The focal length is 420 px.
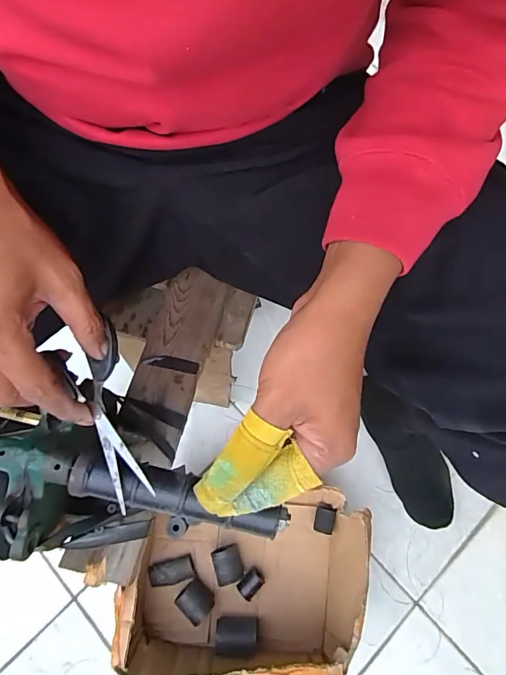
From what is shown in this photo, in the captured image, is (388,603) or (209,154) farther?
(388,603)

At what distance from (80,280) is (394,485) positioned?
2.146 feet

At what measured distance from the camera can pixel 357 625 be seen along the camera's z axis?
622 mm

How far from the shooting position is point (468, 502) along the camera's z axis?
722 millimetres

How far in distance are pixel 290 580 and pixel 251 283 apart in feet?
1.759

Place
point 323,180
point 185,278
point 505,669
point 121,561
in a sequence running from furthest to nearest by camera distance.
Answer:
point 505,669
point 185,278
point 121,561
point 323,180

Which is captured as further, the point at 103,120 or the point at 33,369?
the point at 103,120

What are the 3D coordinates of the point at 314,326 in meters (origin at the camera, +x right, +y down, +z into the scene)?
(0.039, -0.008, 0.258)

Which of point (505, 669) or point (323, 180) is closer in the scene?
point (323, 180)

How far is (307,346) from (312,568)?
605mm

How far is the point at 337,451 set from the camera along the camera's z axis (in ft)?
0.855

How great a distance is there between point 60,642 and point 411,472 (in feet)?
2.093

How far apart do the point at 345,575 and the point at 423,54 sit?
69.6 cm

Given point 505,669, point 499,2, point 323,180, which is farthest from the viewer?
point 505,669

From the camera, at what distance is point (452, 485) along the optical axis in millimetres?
733

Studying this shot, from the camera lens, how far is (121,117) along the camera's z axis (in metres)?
0.307

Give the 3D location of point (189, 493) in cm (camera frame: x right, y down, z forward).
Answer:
(-4.6, 11.4, 31.7)

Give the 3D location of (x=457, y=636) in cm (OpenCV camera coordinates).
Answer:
(33.7, 48.9, 69.8)

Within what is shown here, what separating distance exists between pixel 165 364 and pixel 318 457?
0.809 feet

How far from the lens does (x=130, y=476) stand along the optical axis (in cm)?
31.4

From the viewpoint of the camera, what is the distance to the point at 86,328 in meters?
0.305

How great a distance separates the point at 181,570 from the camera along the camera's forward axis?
0.706 m

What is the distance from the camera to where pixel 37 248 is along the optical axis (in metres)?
0.276
